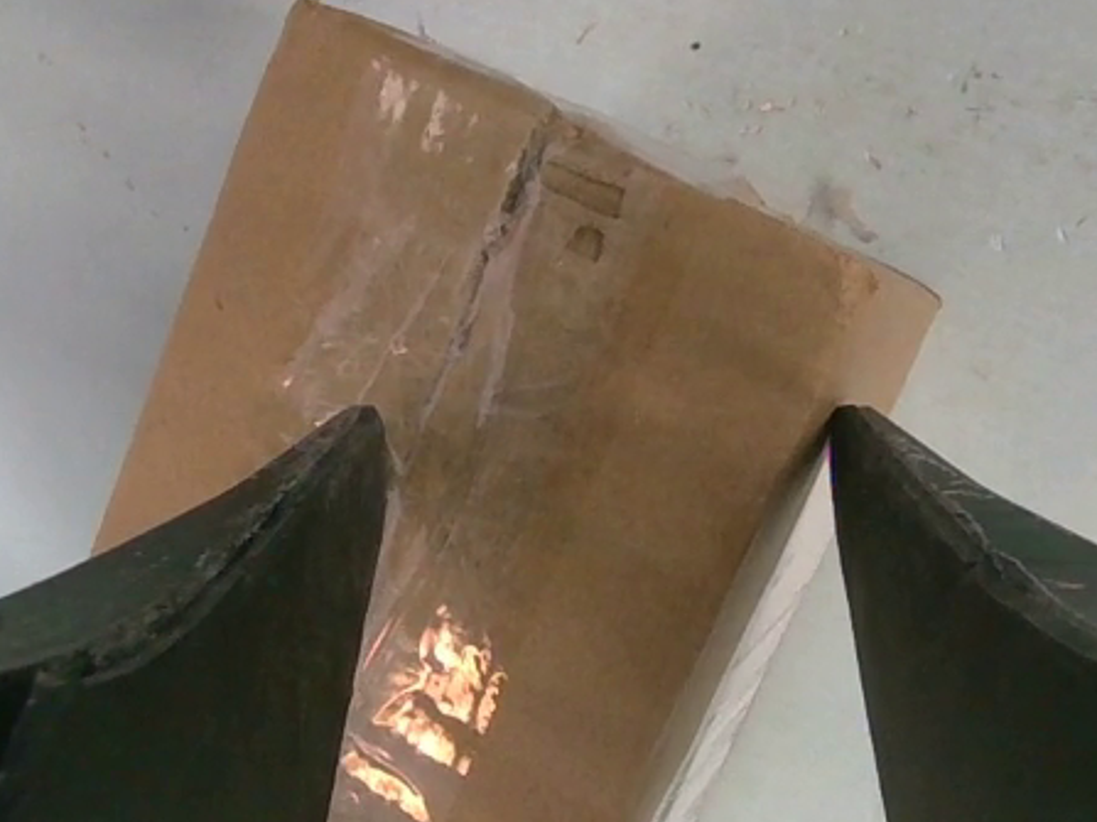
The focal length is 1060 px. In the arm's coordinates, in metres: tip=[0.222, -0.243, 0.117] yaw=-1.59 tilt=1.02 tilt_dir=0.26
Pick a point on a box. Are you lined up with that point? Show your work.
Box: at (602, 337)
Going straight down, the gripper lands at: (611, 427)
Offset right in the image ≈ 0.000 m
Offset up in the image ≈ 0.013 m
Image right, in the arm's axes = (cos(yaw), sin(yaw)) = (cos(-1.59), sin(-1.59)) = (-0.019, -1.000)
Image up, in the arm's axes = (-sin(yaw), cos(yaw)) = (1.000, -0.019)
Move = offset right * image right + offset up * image up = 0.000 * (-0.019, -1.000) + 0.013 * (1.000, -0.019) = (0.013, 0.000) m
Target = tip + move = (0.222, -0.243) + (0.013, 0.000) = (0.235, -0.243) m
Distance to move = sqrt(0.013^2 + 0.000^2) = 0.013 m
Lined up (within 0.02 m)? 0.013 < 0.02, so yes
